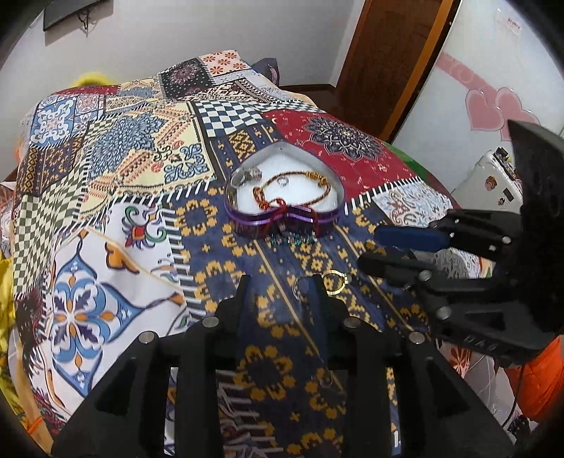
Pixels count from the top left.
the surface at (135, 202) depth estimate: 17.1 cm
farther target (the surface at (237, 237), the surface at (379, 54)): the surface at (379, 54)
the surface at (332, 271) distance from lens: 16.9 cm
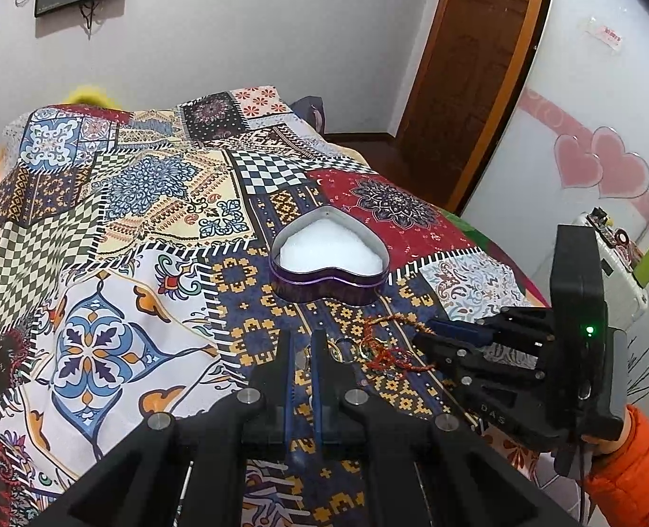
the surface at (290, 359) depth estimate: 10.0 cm
farther target (the surface at (477, 77), the surface at (449, 187)): the surface at (449, 187)
the surface at (537, 203) distance from lens: 89.2 cm
